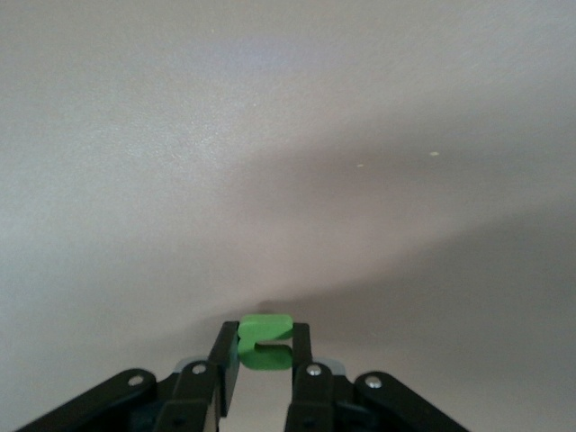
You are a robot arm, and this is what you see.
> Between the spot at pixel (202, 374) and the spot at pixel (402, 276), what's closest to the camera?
the spot at pixel (202, 374)
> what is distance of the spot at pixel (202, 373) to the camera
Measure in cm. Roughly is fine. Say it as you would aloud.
twelve centimetres
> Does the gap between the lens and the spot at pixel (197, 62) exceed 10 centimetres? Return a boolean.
true
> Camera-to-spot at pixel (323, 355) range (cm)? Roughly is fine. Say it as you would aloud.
eighteen centimetres
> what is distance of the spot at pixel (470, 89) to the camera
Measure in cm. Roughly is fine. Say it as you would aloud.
fifteen centimetres
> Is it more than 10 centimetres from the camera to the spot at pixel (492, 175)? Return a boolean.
true
